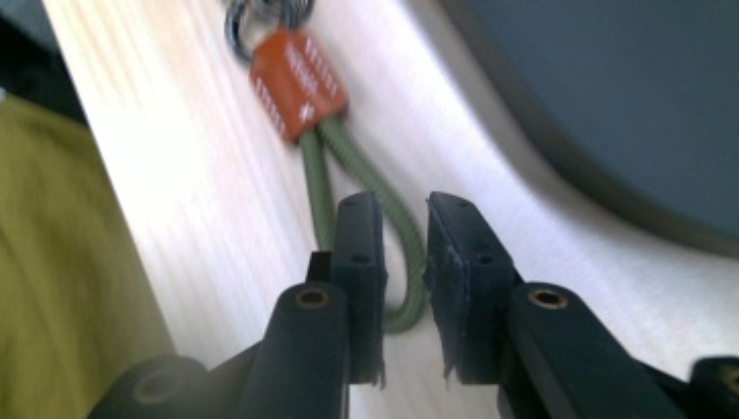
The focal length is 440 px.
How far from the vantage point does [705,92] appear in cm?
12.0

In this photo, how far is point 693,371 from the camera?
59 millimetres

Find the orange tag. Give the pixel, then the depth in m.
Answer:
[298, 82], 0.140 m

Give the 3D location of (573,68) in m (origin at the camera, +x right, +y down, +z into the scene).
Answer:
(0.059, -0.041, 0.129)

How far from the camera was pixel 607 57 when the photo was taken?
0.416 ft

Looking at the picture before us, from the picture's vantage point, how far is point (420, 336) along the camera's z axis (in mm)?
132

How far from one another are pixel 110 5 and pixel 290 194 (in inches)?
4.34

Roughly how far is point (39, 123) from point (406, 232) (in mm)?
238

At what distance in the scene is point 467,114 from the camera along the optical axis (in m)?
0.136

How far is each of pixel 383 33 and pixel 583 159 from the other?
0.075m

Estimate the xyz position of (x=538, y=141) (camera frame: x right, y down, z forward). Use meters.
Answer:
(0.048, -0.020, 0.127)

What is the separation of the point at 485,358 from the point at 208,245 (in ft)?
0.336

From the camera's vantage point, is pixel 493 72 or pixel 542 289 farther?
pixel 493 72

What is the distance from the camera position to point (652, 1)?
12.6cm

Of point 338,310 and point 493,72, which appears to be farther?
point 493,72

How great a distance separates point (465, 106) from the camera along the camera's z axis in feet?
0.447

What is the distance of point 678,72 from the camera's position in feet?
0.401

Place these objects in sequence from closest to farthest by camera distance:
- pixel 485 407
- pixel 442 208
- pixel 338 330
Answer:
pixel 338 330 → pixel 442 208 → pixel 485 407
